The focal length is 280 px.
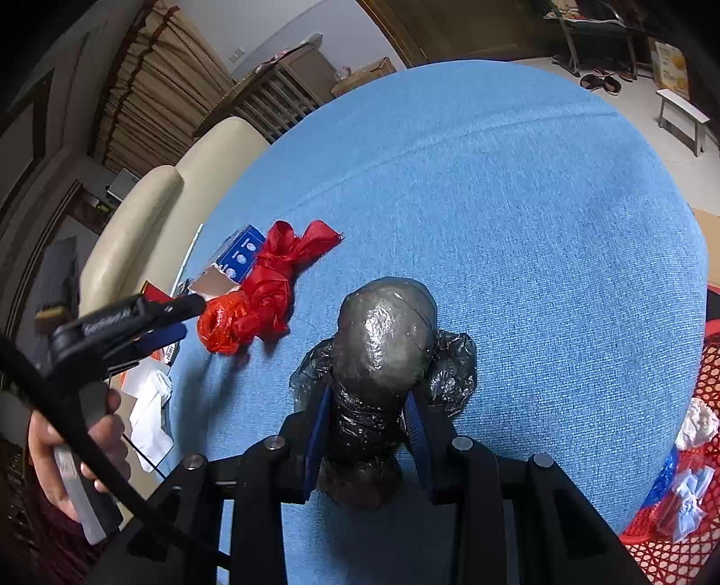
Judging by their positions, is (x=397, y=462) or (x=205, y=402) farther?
(x=205, y=402)

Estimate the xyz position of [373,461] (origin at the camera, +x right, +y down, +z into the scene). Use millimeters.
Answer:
(4, 64, 110)

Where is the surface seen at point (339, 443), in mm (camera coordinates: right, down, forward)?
(-10, 54, 109)

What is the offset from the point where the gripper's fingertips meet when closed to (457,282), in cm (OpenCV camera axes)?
(5.5, -5.7, 2.8)

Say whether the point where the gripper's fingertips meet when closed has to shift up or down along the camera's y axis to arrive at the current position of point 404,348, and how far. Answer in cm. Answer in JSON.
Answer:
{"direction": "up", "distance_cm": 2.4}

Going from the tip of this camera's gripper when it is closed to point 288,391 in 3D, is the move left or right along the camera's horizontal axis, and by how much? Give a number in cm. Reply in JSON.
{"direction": "left", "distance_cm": 5.8}

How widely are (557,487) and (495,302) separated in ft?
0.347

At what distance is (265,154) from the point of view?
1.925 ft

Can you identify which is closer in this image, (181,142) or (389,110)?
(389,110)

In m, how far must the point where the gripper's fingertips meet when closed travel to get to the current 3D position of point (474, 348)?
0.059

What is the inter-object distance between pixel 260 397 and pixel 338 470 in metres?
0.127

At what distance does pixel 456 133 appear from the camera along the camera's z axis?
0.709 ft

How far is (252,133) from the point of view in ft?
2.527

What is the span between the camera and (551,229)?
0.133m

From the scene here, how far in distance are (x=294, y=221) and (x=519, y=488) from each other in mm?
319

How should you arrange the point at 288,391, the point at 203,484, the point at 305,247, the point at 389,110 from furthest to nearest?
the point at 389,110 → the point at 305,247 → the point at 288,391 → the point at 203,484

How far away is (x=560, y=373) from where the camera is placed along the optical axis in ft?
0.343

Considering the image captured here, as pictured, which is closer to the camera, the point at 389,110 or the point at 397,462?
the point at 397,462

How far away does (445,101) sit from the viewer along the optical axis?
25.6cm

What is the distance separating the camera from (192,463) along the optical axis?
0.062 m

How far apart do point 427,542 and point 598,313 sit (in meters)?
0.144

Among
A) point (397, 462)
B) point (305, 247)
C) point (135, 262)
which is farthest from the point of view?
point (135, 262)

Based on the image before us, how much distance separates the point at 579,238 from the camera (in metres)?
0.120

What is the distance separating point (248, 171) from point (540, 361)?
2.443 ft

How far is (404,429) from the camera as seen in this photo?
4.43 inches

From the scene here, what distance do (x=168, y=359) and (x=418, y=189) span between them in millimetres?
427

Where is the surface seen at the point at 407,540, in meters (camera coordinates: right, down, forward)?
(0.023, 0.116, 0.108)
